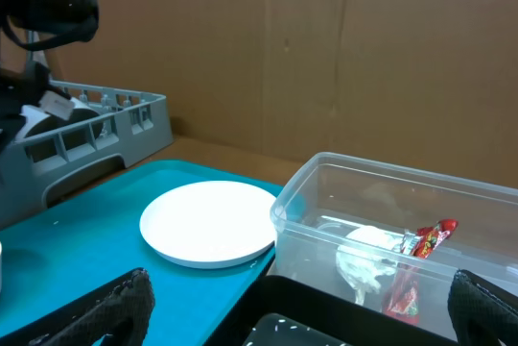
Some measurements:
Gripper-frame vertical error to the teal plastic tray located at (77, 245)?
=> 6.5 inches down
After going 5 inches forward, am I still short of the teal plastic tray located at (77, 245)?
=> yep
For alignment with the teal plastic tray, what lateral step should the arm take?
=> 10.6 inches to the left
